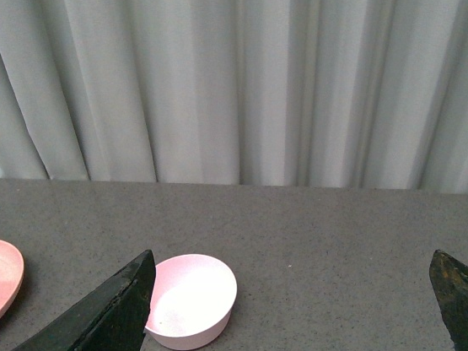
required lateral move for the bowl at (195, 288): left
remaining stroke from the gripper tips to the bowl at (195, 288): 0.252 m
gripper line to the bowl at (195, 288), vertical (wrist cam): down by 0.290 m
